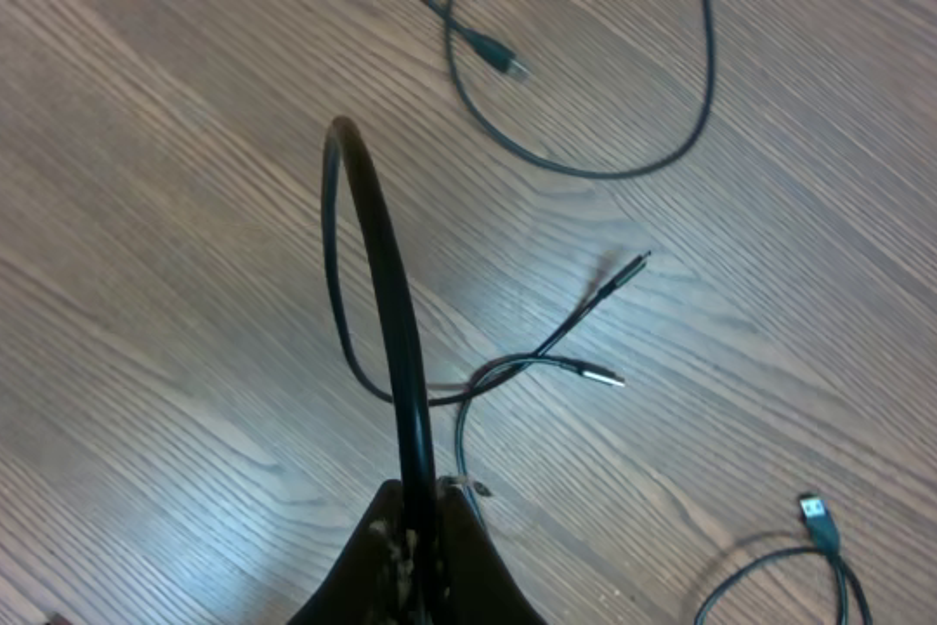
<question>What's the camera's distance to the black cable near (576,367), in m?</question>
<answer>0.386 meters</answer>
